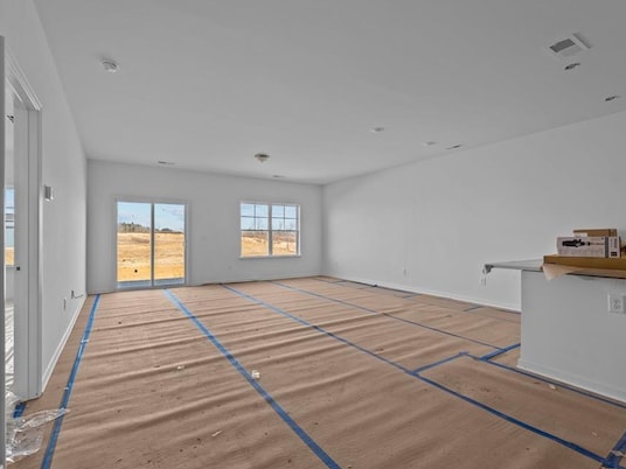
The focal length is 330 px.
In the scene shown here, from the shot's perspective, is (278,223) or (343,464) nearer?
(343,464)

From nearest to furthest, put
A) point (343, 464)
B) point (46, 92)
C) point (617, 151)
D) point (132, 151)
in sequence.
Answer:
point (343, 464) < point (46, 92) < point (617, 151) < point (132, 151)

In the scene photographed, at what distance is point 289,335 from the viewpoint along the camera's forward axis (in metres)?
3.81

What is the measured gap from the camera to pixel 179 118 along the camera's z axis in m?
4.15

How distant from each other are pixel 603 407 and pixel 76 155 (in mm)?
6107

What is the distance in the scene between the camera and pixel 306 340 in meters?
3.64

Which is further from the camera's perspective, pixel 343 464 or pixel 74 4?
pixel 74 4

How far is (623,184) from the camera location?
3994 mm

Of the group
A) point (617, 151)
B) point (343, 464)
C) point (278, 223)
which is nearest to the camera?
point (343, 464)

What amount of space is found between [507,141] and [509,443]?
4.60m

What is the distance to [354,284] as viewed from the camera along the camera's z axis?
7831 mm

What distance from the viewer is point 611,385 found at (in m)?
2.42

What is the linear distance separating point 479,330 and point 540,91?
9.02 ft

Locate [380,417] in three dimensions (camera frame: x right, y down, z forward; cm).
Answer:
(43, 118, 215)

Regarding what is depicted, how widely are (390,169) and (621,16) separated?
4.95 metres

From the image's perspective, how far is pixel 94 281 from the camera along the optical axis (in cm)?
644

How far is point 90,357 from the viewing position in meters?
3.09

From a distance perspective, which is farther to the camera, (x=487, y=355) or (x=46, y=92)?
(x=487, y=355)

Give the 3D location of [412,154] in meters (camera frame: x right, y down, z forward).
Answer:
(1.84, -1.48, 6.04)

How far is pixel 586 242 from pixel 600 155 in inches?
98.2

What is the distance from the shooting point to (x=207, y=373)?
278 cm

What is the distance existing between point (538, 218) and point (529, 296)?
2.51m

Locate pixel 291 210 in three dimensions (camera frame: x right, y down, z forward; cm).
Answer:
(-60, -68, 911)
